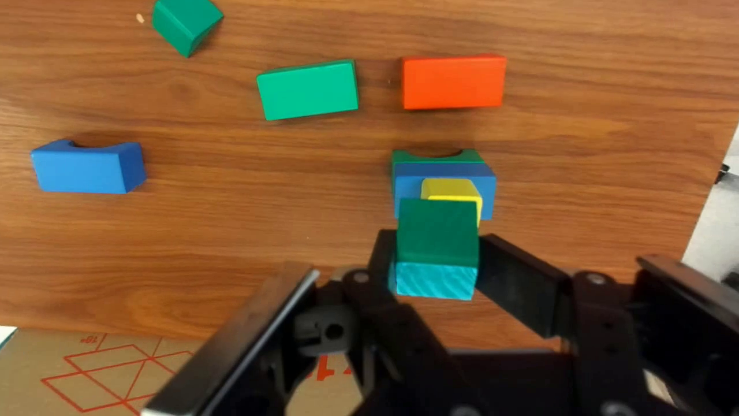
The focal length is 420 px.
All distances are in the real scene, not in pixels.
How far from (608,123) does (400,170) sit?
158 mm

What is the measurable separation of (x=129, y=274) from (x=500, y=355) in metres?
0.368

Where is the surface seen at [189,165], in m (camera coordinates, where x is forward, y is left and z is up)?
(0.327, 0.139, 0.033)

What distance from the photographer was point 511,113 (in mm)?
302

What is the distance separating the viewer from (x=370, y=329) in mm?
101

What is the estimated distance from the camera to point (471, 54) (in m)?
0.285

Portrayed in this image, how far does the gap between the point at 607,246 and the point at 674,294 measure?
0.261 m

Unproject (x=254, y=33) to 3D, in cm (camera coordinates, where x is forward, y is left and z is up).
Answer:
(28.2, 7.7, 11.7)

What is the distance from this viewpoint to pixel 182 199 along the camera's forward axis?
34.0cm

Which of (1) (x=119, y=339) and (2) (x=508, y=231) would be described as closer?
(2) (x=508, y=231)

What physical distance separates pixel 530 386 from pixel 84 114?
0.347 meters

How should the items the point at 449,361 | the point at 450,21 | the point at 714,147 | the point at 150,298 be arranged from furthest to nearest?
the point at 150,298
the point at 714,147
the point at 450,21
the point at 449,361

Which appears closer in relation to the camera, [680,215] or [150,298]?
[680,215]

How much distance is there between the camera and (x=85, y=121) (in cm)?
31.3

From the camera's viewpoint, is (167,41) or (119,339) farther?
(119,339)

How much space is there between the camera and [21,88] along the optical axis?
0.995 feet

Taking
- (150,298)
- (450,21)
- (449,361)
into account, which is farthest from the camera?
(150,298)

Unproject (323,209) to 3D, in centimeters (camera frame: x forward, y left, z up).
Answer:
(33.9, 3.7, -0.1)

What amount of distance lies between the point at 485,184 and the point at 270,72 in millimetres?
150

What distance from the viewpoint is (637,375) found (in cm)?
7.7

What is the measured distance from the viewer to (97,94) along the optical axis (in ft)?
0.995

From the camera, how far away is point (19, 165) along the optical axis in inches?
13.06

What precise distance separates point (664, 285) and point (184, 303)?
0.370 meters
